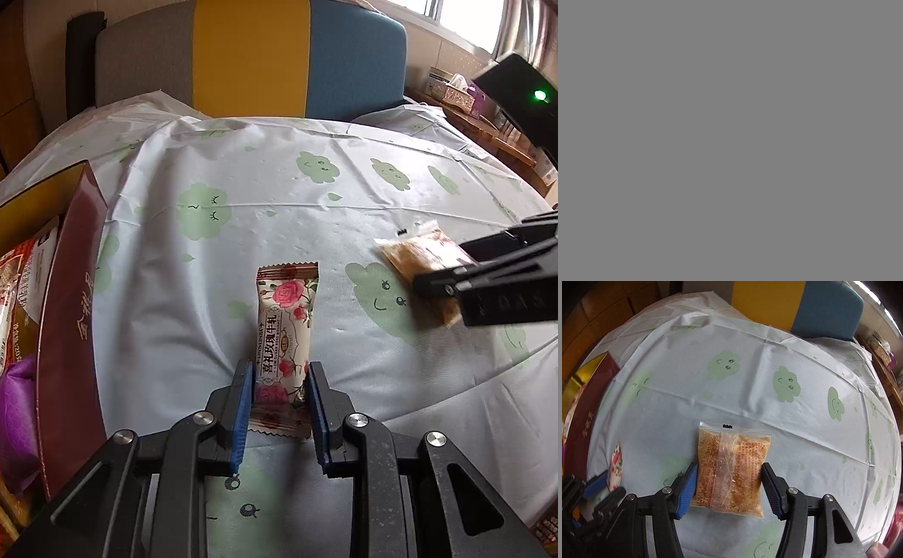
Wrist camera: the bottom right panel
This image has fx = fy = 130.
Seen from the camera, the spot at [818, 470] lies at a depth of 12.9cm.
Between the spot at [688, 440] and the spot at [795, 359], the more distant from the lens is the spot at [795, 359].
Seen from the camera, the spot at [675, 360] lies at a depth of 16.9cm.
Of the spot at [724, 379] and the spot at [698, 512], the one in front from the camera's view is the spot at [698, 512].
Relative to the camera, the spot at [777, 493] sits at a depth of 7.6cm.
The 3D distance between the spot at [777, 493] and the spot at [698, 512] comes to 8.3cm.
